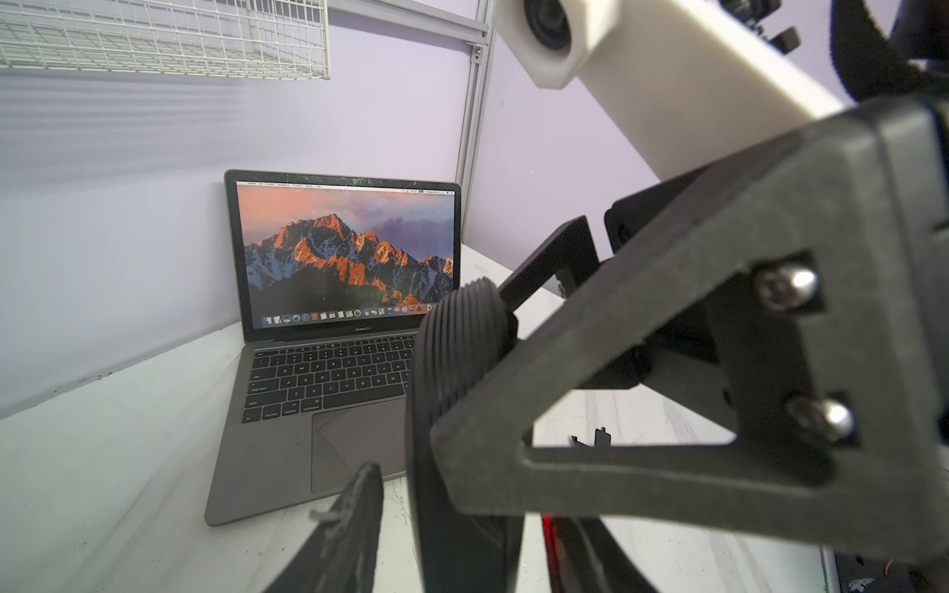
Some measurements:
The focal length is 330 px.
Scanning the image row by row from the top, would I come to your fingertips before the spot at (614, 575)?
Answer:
Yes.
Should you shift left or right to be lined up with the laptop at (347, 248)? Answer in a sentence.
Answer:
Pretty sure it's left.
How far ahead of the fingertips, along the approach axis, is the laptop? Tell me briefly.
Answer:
About 37.5 centimeters.
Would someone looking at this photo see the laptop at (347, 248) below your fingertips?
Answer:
No.
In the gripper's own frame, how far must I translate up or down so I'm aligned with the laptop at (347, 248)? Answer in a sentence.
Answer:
The gripper should go 6.9 centimeters down.
